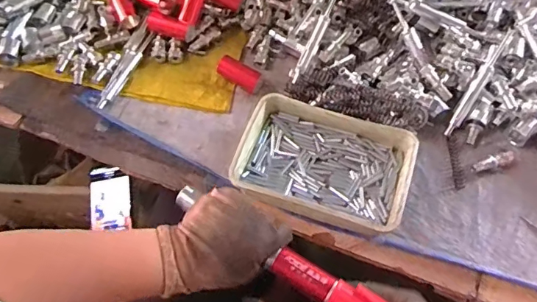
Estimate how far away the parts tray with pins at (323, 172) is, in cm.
56.8
